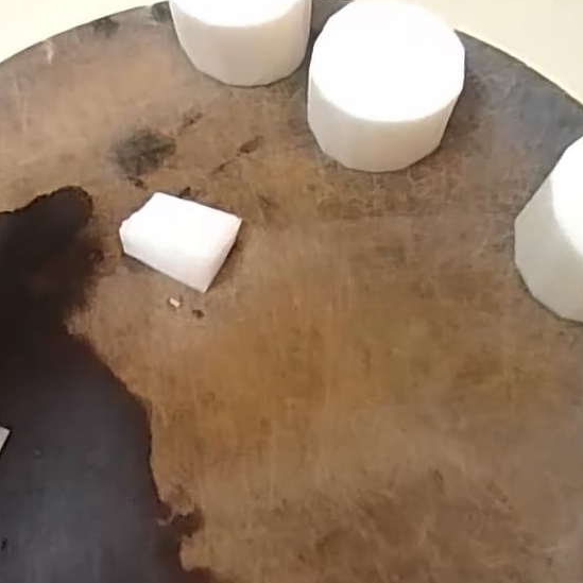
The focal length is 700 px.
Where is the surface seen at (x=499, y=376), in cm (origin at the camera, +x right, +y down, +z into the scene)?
(6.5, 2.6, 22.3)

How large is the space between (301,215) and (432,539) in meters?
0.11

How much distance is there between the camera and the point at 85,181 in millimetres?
245

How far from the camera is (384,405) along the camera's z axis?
222 millimetres

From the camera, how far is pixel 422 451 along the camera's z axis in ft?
0.71

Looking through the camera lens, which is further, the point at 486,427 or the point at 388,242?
the point at 388,242

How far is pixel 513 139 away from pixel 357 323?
3.64 inches

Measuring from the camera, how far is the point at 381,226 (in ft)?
0.79

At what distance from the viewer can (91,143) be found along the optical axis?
25.1 centimetres

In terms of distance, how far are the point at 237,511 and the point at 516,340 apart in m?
0.10

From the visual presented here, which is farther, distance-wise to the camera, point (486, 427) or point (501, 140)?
point (501, 140)

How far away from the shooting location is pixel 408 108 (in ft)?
0.72

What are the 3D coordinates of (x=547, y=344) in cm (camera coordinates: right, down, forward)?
(8.1, 1.6, 22.7)

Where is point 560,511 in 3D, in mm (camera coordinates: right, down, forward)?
(76, 61, 209)

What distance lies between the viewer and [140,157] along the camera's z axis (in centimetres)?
24.9

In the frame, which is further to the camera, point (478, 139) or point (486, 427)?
point (478, 139)

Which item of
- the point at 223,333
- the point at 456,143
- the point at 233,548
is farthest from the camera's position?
the point at 456,143

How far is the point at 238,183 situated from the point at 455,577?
0.457 ft

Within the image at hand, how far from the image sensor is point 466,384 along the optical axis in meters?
0.22

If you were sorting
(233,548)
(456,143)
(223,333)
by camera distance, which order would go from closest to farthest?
(233,548), (223,333), (456,143)

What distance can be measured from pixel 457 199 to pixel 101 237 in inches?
4.90

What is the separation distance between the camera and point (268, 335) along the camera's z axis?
227mm

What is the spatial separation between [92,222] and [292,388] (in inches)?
3.49
